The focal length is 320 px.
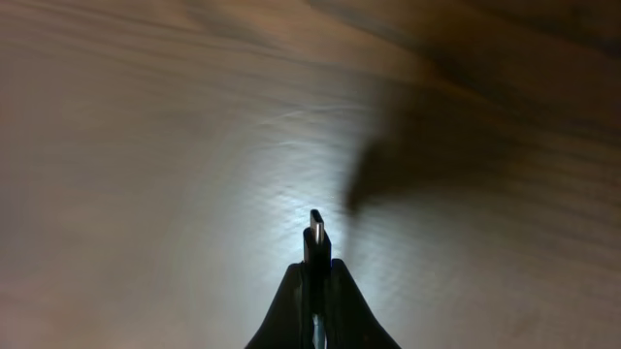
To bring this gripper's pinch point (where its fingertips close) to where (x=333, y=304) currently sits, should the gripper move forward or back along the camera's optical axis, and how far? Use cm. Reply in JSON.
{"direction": "back", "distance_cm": 2.6}

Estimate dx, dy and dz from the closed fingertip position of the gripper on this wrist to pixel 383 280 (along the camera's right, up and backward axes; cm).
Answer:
(2.9, -0.6, -2.4)

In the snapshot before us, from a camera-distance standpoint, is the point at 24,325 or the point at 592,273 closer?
the point at 592,273

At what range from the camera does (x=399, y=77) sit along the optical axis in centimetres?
9.6

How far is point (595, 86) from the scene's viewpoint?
0.083m

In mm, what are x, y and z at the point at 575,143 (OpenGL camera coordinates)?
(76, 8, -88)

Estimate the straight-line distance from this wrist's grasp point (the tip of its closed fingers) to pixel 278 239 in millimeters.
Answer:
34

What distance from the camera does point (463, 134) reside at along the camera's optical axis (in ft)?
0.314

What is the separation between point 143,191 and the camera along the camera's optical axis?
0.139 meters

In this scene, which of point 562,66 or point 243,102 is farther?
point 243,102

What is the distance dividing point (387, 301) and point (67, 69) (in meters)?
0.161

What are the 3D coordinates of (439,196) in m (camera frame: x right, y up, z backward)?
(0.043, -0.008, -0.103)

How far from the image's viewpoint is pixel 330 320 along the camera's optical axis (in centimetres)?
6.4

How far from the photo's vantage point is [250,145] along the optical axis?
0.117m

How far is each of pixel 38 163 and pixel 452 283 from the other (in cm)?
19.3

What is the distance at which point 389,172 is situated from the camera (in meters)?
0.106

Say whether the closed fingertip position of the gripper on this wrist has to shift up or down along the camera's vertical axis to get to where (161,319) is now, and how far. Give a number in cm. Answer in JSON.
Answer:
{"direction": "down", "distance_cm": 4.1}

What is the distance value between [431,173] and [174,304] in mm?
136

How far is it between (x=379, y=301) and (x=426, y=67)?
8.7 cm

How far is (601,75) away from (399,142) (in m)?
0.054

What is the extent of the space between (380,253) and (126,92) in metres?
0.117

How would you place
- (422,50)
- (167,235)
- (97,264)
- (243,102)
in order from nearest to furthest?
(422,50), (243,102), (167,235), (97,264)

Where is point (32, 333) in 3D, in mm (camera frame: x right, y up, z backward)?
(-179, -105, -203)

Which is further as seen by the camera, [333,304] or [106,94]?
[106,94]

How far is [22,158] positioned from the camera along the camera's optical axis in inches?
6.08

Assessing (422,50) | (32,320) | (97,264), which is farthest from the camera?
(32,320)

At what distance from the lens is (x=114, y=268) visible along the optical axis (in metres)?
0.160
